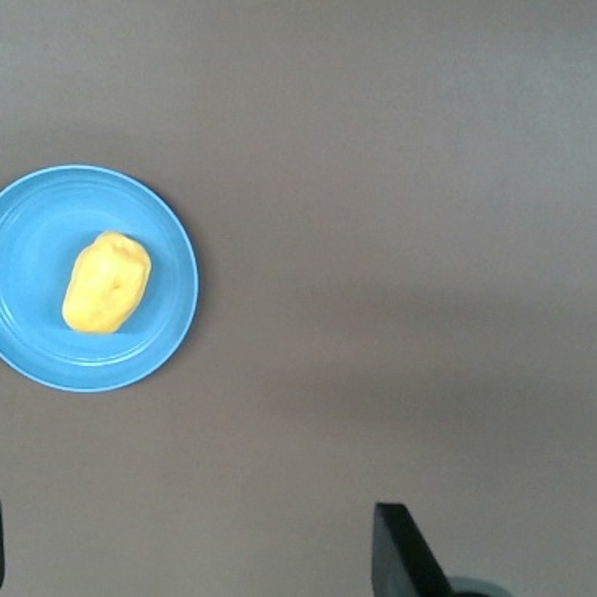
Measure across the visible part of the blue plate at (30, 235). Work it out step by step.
Real size ≈ 19.9 cm
Edges: (81, 165), (81, 391)
Apparent size = 391 - 165 = 226 px
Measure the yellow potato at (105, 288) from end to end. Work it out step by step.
Real size ≈ 8.3 cm
Edges: (93, 332), (121, 235)
Apparent size = √((121 - 93)² + (332 - 235)²) = 101 px
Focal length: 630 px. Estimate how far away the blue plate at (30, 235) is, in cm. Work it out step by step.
Distance = focal length · real size / apparent size = 630 · 19.9 / 226 = 55.5 cm
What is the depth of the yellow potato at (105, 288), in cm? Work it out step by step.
Distance = focal length · real size / apparent size = 630 · 8.3 / 101 = 51.8 cm
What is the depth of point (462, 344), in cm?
57.7
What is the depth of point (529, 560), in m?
0.626
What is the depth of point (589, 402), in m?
0.591
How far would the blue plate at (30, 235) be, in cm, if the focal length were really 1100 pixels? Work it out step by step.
Distance = focal length · real size / apparent size = 1100 · 19.9 / 226 = 96.9 cm
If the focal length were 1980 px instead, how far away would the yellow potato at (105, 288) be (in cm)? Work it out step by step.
Distance = focal length · real size / apparent size = 1980 · 8.3 / 101 = 162.7 cm
